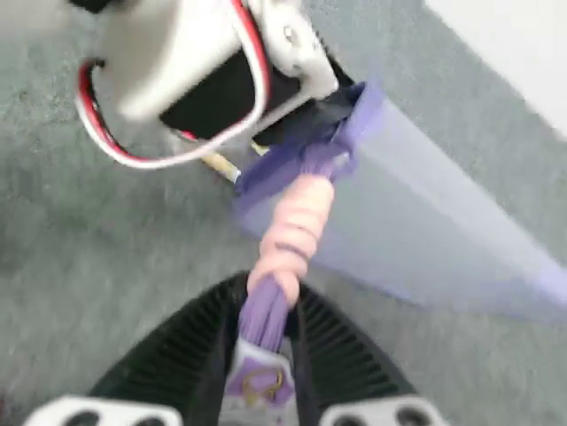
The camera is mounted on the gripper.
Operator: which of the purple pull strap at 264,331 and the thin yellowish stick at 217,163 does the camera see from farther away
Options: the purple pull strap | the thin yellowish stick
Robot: the thin yellowish stick
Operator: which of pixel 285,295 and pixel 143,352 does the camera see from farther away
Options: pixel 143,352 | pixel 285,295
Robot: pixel 285,295
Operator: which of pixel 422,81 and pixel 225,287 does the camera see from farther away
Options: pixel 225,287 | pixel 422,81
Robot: pixel 422,81
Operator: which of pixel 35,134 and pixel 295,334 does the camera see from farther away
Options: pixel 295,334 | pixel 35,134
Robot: pixel 35,134
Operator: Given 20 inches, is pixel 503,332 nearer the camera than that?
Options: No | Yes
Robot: Yes
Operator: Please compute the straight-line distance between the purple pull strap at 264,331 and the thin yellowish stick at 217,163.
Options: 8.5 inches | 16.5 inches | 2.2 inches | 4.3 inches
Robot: 8.5 inches
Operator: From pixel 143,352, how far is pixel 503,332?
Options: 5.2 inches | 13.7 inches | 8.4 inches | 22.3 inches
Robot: 13.7 inches
